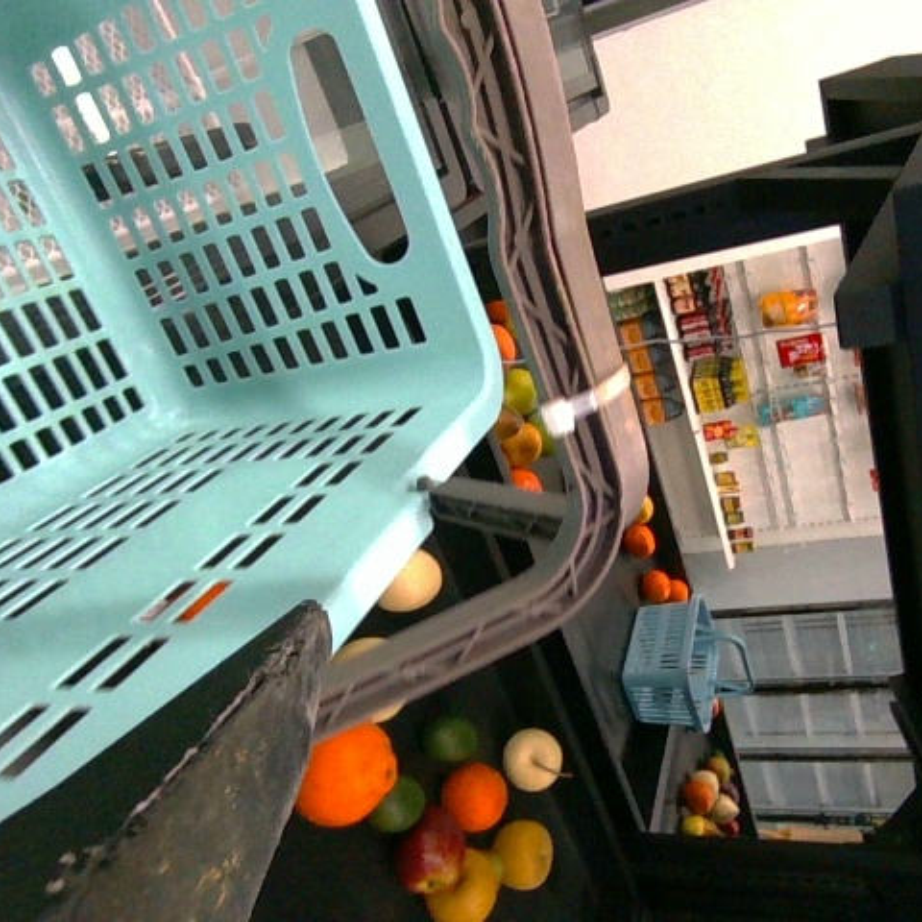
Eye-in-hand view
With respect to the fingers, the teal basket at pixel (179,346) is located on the left.
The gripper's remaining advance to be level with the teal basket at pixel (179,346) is 32.6 cm.
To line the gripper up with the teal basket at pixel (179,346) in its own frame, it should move 22.2 cm left and 8.4 cm down.
